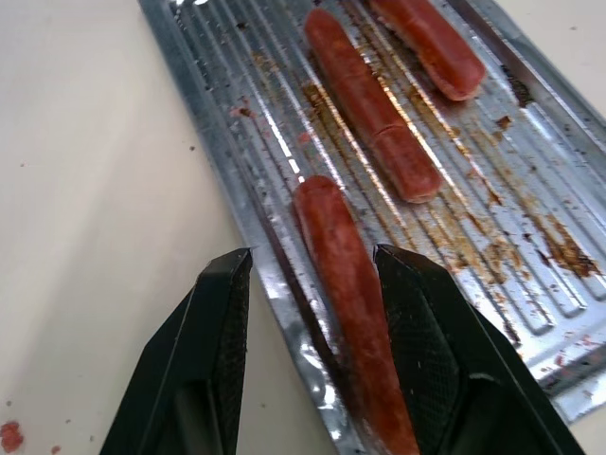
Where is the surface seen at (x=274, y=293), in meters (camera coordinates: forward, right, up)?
(0.131, -0.008, -0.024)

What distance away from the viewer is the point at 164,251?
14.6cm

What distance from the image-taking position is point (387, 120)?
15.1 cm

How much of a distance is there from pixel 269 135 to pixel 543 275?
12.0cm

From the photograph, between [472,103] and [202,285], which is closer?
[202,285]

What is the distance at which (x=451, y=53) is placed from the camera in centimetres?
15.6

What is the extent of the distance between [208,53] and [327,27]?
57 millimetres

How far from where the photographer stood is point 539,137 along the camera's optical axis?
0.155 metres

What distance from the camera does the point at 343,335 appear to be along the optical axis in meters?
0.122

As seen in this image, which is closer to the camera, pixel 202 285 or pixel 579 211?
pixel 202 285

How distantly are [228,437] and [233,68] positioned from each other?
0.505 ft

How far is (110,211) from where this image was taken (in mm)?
156

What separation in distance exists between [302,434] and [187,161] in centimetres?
11.4

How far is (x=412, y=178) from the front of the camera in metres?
0.142

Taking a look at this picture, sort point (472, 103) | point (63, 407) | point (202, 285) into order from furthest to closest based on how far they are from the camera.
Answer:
point (472, 103) → point (63, 407) → point (202, 285)

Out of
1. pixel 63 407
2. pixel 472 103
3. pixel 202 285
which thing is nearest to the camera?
pixel 202 285

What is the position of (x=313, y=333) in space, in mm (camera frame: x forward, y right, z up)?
(124, 6, -36)

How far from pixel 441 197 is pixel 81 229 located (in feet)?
0.486

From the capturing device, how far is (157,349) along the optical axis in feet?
0.206

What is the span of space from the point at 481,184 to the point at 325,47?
90 millimetres

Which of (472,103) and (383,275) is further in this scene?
(472,103)

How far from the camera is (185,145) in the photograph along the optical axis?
0.537 ft

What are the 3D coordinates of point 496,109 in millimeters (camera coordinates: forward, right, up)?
(161, 87, 51)
